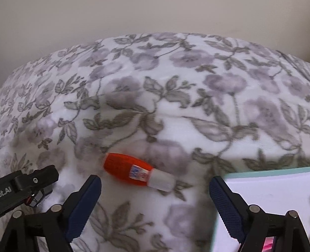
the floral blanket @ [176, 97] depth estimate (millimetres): 203
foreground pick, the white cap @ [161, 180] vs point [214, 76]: white cap @ [161, 180]
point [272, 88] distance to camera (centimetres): 19.0
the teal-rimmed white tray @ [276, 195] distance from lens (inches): 4.6
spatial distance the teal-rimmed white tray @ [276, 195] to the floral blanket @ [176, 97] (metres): 0.177
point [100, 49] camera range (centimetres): 31.4
